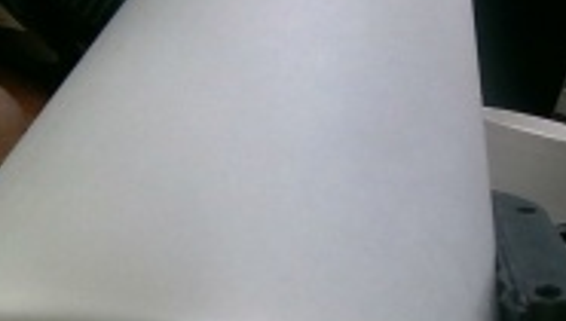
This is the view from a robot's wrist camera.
| the surface at 518,77 z distance from camera | 1.252 m |
| the surface at 469,285 z-depth | 0.076 m |
| the surface at 518,191 farther than the surface at 261,236 by | 0.137 m |
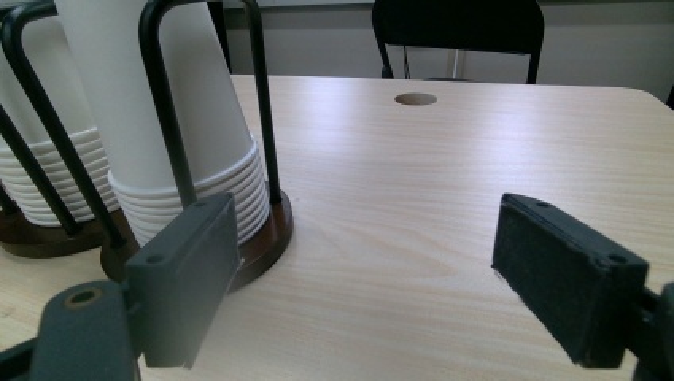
| the surface at 323,283 z distance from camera | 0.174 m |
| the surface at 174,262 z-depth | 0.067 m |
